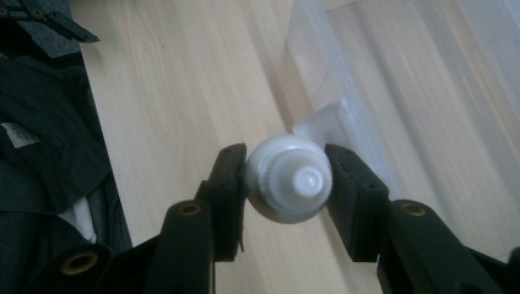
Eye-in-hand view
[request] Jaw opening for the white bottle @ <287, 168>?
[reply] 2.7 cm
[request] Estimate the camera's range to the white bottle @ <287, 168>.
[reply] 7.9 cm
